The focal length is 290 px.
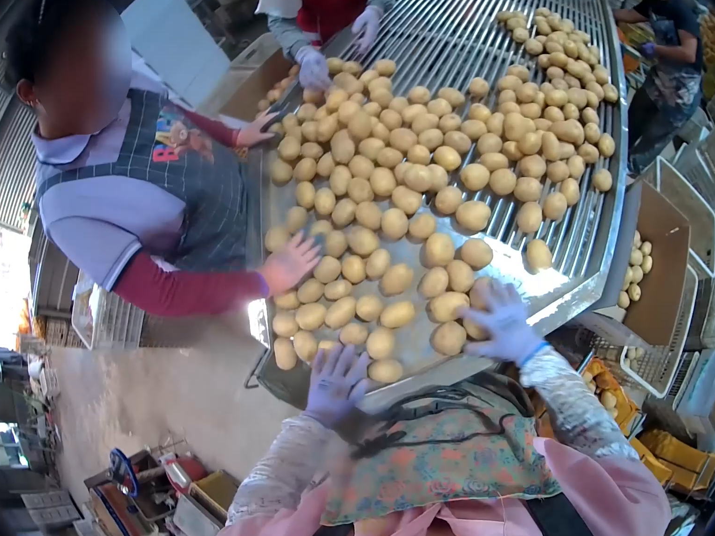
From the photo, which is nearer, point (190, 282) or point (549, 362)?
point (549, 362)

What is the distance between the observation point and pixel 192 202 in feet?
1.573

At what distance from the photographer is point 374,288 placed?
0.649 m

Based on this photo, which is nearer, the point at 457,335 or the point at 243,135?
the point at 457,335

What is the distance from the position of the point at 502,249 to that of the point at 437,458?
1.562 feet

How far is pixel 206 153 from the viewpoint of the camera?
1.654ft

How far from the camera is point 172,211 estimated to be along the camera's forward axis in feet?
1.460

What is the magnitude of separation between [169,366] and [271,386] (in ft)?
4.033

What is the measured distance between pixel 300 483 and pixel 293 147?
28.93 inches

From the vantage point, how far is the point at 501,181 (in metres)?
0.552

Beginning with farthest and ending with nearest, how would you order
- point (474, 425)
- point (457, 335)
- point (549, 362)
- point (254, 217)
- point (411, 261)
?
point (254, 217) → point (411, 261) → point (457, 335) → point (549, 362) → point (474, 425)

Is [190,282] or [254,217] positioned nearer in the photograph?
[190,282]

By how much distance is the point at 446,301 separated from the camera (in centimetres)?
54.7

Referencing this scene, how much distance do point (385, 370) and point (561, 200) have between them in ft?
1.739

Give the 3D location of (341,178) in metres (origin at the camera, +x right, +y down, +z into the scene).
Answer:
(-0.039, -0.213, 0.660)

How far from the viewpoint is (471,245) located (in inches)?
21.99

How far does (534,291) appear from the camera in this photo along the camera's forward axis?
1.766ft

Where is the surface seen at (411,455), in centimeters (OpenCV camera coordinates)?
(6.0, 20.9, 26.6)

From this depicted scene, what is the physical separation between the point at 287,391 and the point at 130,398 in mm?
1892

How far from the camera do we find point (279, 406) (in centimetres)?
134.8

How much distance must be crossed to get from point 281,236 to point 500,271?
512 millimetres

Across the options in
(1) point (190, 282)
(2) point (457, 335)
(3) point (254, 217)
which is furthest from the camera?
(3) point (254, 217)

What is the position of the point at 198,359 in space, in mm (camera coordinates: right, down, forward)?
(-929, 539, 1430)
